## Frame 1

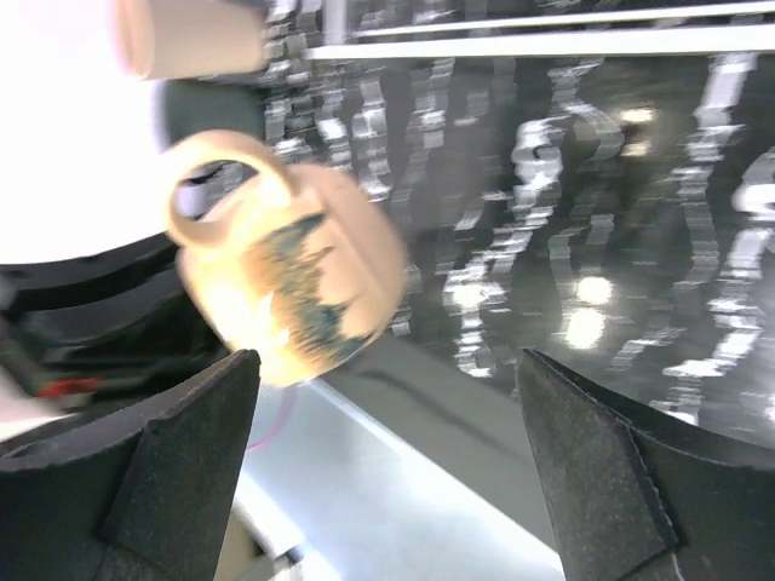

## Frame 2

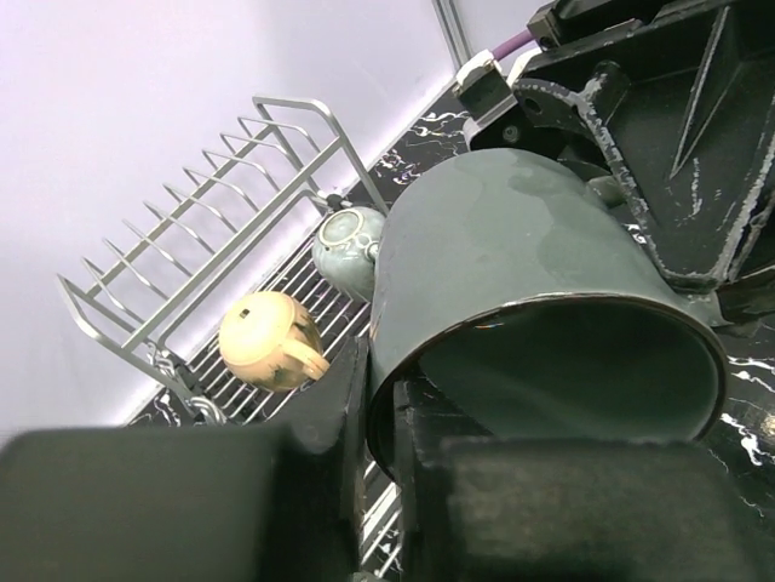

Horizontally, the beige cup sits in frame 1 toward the left.
